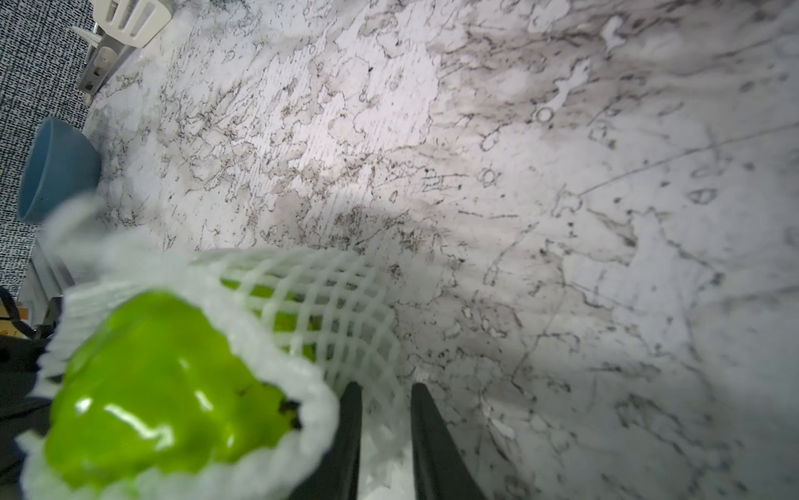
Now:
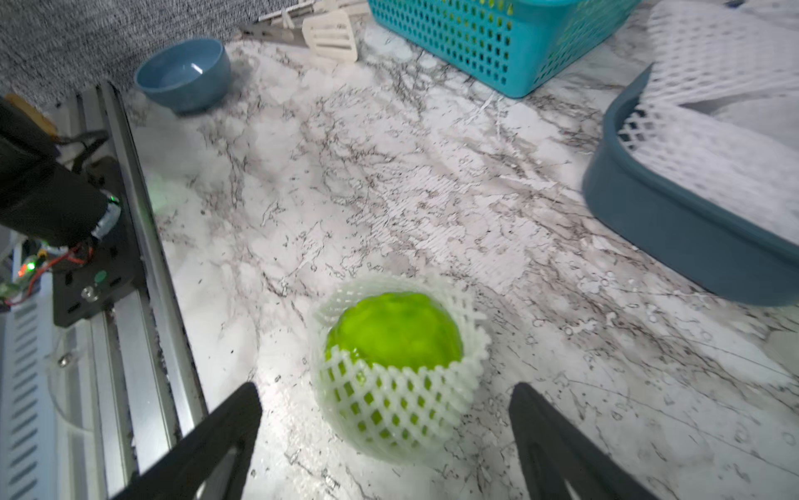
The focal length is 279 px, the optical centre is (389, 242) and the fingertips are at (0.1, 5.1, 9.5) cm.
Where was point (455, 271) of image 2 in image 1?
[352, 161]
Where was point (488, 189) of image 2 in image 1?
[348, 15]
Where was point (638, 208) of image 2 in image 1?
out of view
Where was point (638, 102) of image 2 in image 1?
out of view
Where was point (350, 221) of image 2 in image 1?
[228, 199]
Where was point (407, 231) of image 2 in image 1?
[283, 159]
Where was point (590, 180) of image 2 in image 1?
out of view
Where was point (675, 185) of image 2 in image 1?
out of view
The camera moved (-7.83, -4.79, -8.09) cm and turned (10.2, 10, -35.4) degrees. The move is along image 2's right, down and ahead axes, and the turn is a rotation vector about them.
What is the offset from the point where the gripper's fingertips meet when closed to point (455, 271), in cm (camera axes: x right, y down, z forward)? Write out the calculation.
Same point in image 1: (352, 161)
Lens distortion: small
Corrected for the turn = (352, 161) rotated by (-10.2, -10, 35.4) degrees = (345, 188)
Parallax in x = 345 − 455 = -110 px
Pixels from centre = 345 − 389 = -44 px
Depth = (focal length × move right − pixels from centre × move ahead) / parallax = (279 × (-7.83) − (-44) × (-8.09)) / (-110) = (-2184.57 − 355.96) / (-110) = -2540.53 / (-110) = 23.1 cm
Right of the camera ≈ 5.5 cm
Down from the camera ≈ 2.2 cm
From the fingertips = (right, down, depth) − fingertips = (5.5, 2.2, 23.1) − (0.1, 5.1, 9.5) = (5.4, -2.9, 13.6) cm
Between the fingers? no
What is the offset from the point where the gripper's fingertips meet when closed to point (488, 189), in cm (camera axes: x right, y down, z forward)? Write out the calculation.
Same point in image 1: (348, 15)
Lens distortion: small
Corrected for the turn = (348, 15) rotated by (-10.2, -10, 35.4) degrees = (419, 88)
Parallax in y = 88 − 189 = -101 px
Pixels from centre = 88 − 242 = -154 px
Depth = (focal length × move down − pixels from centre × move ahead) / parallax = (279 × (-4.79) − (-154) × (-8.09)) / (-101) = (-1336.41 − 1245.86) / (-101) = -2582.27 / (-101) = 25.6 cm
Right of the camera ≈ 9.1 cm
Down from the camera ≈ -4.6 cm
From the fingertips = (right, down, depth) − fingertips = (9.1, -4.6, 25.6) − (0.1, 5.1, 9.5) = (9.0, -9.7, 16.1) cm
Between the fingers? no
